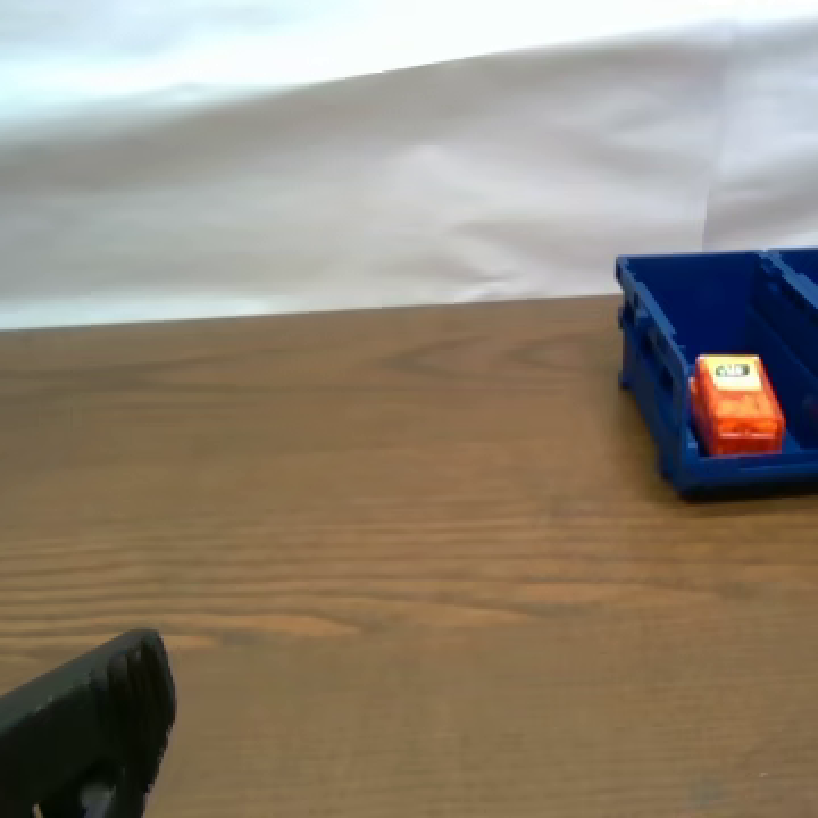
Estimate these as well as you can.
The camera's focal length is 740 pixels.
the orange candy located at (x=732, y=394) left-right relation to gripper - Right.
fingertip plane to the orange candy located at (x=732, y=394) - 29.0 cm.
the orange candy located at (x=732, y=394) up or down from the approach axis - Down.
